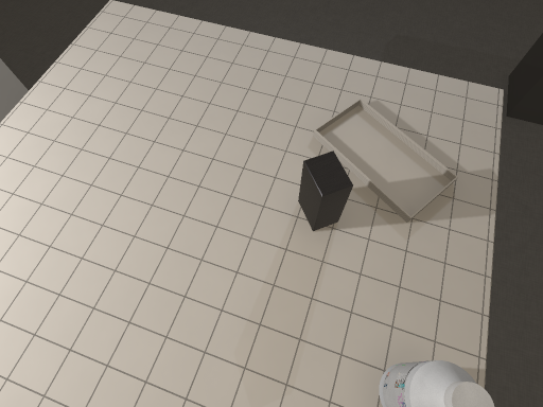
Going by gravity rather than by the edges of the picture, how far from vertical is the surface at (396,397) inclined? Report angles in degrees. ~0°.
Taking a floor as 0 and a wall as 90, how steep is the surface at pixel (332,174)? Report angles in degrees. ~0°.
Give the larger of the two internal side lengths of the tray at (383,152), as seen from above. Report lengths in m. ~0.183 m.
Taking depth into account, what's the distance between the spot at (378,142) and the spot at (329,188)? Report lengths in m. ~0.193 m.
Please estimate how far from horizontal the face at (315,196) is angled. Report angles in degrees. ~90°.
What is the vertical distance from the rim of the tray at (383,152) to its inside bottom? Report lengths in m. ~0.013 m.
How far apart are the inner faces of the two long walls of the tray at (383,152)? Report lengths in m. ~0.094 m.
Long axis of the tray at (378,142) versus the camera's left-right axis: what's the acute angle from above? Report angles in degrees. ~51°.
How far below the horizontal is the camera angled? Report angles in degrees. ~63°.
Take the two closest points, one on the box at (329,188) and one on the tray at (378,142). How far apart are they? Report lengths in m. ~0.056 m.
